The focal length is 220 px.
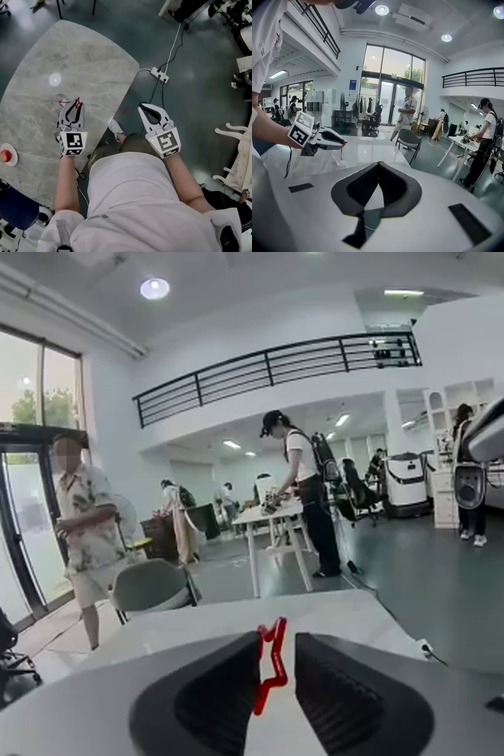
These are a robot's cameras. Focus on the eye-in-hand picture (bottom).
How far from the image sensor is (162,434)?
15.948 feet

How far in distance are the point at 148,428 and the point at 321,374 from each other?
3.885 meters

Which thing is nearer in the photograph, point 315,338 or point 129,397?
point 315,338

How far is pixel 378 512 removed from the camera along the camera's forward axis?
395.2 centimetres

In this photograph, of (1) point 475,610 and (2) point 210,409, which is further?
(2) point 210,409

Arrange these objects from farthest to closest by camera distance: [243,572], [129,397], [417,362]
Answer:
[129,397] → [417,362] → [243,572]

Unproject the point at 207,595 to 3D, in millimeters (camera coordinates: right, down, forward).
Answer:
(-511, 1014, 2362)

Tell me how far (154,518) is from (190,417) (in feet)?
7.306

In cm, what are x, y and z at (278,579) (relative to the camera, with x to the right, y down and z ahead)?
(28.8, 83.8, 237.3)

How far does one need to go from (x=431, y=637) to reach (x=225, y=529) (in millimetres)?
5878

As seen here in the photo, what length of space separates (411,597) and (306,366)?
172.06 inches

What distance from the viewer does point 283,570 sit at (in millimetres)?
2608

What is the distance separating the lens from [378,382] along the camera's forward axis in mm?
3643

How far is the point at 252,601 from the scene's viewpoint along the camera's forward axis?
1.703 ft

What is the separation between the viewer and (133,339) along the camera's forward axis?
451.7 cm

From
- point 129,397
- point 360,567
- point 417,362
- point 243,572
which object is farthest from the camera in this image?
point 129,397

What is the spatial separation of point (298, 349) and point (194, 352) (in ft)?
7.330

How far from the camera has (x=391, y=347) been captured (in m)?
3.613

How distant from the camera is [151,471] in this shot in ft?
17.157

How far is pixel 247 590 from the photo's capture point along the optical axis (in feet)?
7.476

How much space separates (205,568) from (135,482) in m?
2.664

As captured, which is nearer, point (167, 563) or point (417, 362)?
point (167, 563)

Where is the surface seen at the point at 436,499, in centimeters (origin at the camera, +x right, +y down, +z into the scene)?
(260.8, -12.1, 256.9)
